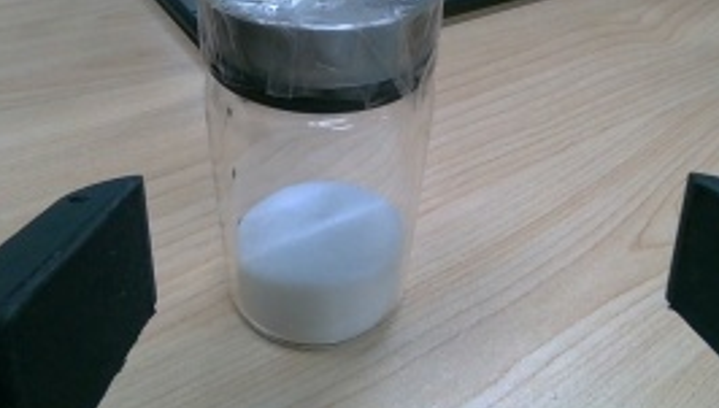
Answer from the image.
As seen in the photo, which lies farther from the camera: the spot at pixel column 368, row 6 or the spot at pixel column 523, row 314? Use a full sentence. In terms of distance to the camera, between the spot at pixel column 368, row 6 and the spot at pixel column 523, row 314 the larger belongs to the spot at pixel column 523, row 314.
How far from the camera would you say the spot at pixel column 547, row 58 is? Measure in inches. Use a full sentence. Relative to the camera, the spot at pixel column 547, row 58 sits at a depth of 13.5 in.
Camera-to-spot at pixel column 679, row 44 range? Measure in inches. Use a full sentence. Measured from the camera, the spot at pixel column 679, row 44 is 14.4 in away.
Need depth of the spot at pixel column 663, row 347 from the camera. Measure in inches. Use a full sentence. Looking through the camera, the spot at pixel column 663, row 347 is about 7.8 in away.
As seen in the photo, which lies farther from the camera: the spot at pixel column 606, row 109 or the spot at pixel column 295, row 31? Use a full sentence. As for the spot at pixel column 606, row 109 and the spot at pixel column 295, row 31, the farther away is the spot at pixel column 606, row 109.
